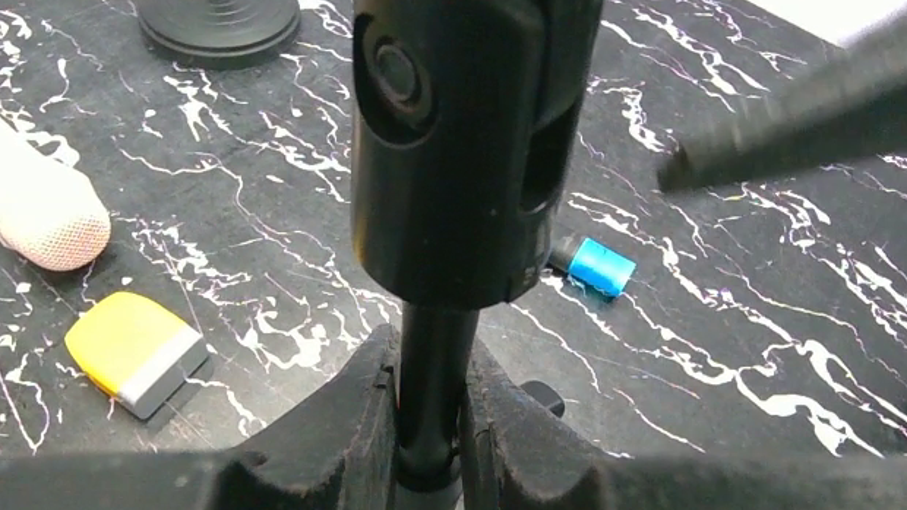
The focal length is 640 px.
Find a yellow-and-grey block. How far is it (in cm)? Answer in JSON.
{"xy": [138, 349], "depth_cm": 28.3}
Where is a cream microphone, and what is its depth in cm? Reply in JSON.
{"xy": [47, 217], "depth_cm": 29.5}
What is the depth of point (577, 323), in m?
0.353
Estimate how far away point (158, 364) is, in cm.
28.2
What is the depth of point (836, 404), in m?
0.348
